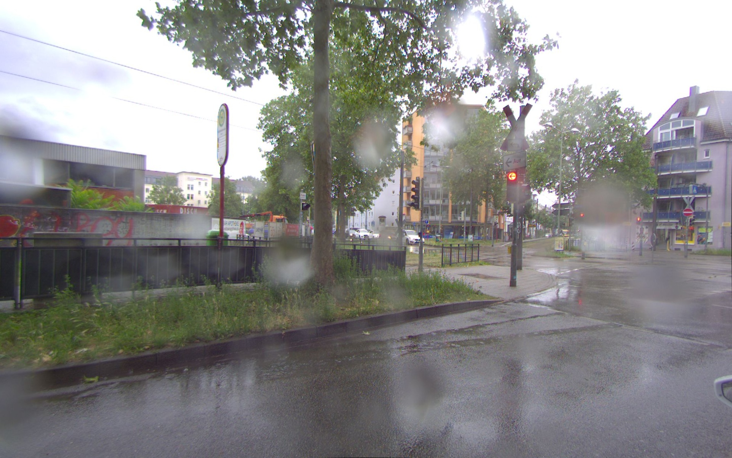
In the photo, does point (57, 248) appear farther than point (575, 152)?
No

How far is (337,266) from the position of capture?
7526 millimetres

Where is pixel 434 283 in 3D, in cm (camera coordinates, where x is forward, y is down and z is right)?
(878, 115, 153)

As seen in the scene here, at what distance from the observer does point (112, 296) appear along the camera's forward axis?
20.0 feet

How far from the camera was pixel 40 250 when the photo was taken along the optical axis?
5.56m

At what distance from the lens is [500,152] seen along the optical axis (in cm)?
1094

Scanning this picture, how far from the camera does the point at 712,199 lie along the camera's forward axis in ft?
138

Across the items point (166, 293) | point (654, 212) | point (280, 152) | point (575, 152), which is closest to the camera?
point (166, 293)

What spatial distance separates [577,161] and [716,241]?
1898 cm

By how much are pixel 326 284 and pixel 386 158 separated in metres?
25.6

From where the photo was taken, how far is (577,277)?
35.9 m

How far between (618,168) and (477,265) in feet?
93.8

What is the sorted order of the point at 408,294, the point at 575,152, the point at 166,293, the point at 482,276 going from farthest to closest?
the point at 575,152 > the point at 482,276 > the point at 408,294 > the point at 166,293

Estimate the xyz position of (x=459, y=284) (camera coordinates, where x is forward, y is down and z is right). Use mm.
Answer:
(8895, 1203, 2159)

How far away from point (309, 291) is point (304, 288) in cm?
11

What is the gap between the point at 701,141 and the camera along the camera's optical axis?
42891 mm

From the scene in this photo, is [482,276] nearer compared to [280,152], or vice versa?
[482,276]

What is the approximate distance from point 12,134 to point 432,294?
67.9 feet

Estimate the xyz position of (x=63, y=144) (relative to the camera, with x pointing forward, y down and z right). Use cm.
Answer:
(1834, -409, -1494)

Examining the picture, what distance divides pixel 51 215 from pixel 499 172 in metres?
15.5

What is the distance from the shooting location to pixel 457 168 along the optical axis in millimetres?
54858

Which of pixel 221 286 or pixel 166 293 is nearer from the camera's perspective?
pixel 166 293

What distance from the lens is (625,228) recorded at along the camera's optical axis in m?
52.8
